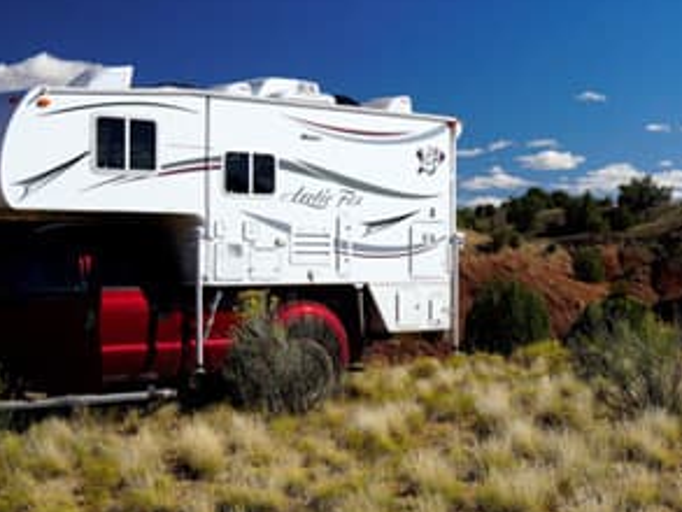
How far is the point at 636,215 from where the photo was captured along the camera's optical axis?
42899mm

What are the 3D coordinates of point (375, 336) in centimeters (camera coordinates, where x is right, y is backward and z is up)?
(46, -1352, -101)

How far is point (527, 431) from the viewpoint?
9835 mm

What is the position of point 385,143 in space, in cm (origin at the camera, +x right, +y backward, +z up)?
(56, -1303, 137)

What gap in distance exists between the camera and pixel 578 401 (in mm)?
12116

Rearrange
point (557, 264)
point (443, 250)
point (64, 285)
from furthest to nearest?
1. point (557, 264)
2. point (443, 250)
3. point (64, 285)

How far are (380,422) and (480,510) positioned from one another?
3.11 metres

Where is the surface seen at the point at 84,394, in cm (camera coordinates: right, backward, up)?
(-249, -1113, -138)

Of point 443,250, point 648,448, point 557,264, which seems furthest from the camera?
point 557,264

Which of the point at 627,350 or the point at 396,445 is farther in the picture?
the point at 627,350

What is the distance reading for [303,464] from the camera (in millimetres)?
9432

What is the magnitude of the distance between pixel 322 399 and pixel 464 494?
14.2 feet

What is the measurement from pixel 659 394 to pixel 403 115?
4.62m

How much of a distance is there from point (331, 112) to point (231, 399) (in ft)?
11.4

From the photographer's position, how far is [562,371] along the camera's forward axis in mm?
14978

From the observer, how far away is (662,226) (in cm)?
3887

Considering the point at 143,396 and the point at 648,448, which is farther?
the point at 143,396

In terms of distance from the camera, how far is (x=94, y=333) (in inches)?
436

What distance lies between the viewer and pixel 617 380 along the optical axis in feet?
38.4

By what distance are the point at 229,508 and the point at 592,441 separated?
11.6ft

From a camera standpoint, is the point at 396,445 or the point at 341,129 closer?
the point at 396,445

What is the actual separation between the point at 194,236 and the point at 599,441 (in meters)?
4.83

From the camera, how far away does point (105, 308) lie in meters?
11.1
